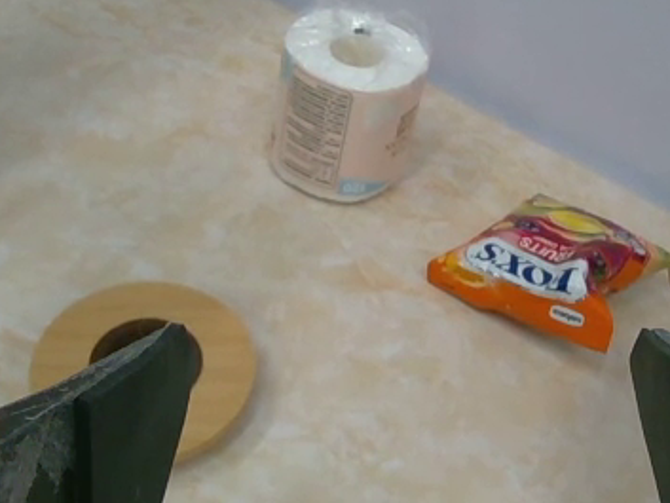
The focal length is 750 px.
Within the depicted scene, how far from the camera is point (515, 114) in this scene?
0.693 m

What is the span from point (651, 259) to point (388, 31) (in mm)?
260

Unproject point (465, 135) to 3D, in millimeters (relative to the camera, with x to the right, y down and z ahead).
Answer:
(120, -106, 670)

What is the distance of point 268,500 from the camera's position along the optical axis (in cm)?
41.8

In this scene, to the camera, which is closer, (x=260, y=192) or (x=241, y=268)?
(x=241, y=268)

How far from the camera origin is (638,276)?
0.520 metres

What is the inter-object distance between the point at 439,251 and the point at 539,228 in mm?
79

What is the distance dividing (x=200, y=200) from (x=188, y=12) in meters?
0.259

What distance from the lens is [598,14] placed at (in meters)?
0.597

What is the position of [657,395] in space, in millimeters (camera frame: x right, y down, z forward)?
(59, 26, 130)

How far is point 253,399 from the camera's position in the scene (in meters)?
0.459

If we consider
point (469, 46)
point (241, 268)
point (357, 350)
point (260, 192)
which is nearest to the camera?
point (357, 350)

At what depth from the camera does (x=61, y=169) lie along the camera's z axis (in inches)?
22.27

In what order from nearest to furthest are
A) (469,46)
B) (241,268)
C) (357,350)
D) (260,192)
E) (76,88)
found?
(357,350)
(241,268)
(260,192)
(76,88)
(469,46)

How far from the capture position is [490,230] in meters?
0.541

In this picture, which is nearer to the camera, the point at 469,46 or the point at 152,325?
the point at 152,325

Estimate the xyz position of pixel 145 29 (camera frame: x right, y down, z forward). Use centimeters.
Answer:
(-17.2, -20.4, 70.4)

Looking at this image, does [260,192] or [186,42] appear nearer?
[260,192]

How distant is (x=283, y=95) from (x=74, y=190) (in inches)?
6.42

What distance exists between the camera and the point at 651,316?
55.2 cm

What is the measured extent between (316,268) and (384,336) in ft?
0.238

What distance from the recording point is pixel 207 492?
41.7 cm

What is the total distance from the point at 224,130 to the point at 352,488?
1.053 ft
